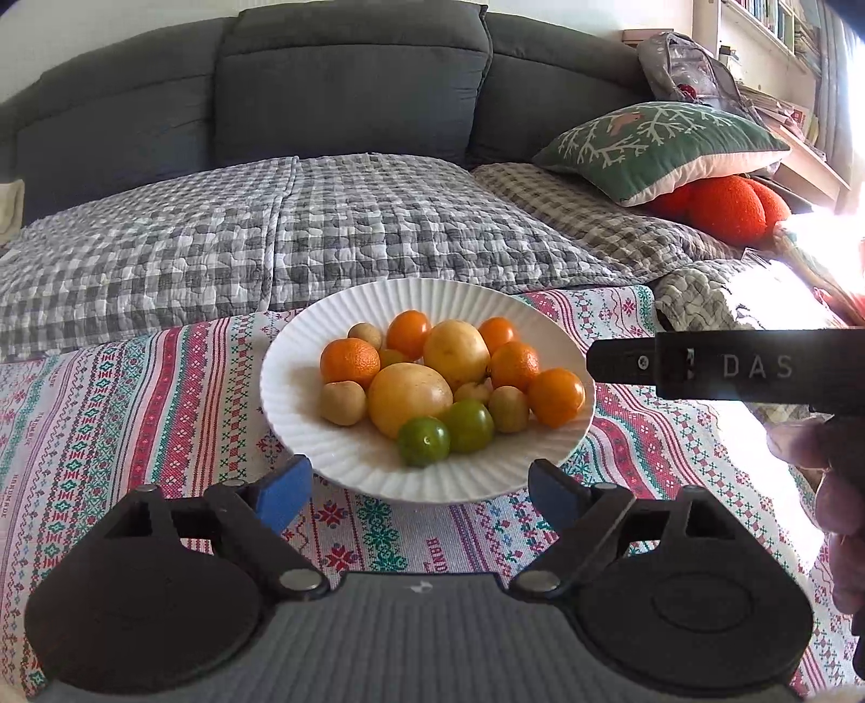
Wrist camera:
teleop here, will the green fruit at pixel (423, 441) fit between the pads at 0.05 m open? Write 1 for yes and 0 for no.
1
Which is the more distant of the green cushion at pixel (660, 146) and the dark grey sofa at pixel (346, 92)?
the dark grey sofa
Guess how far the grey checked quilt at pixel (303, 227) is from the lens.
0.380 m
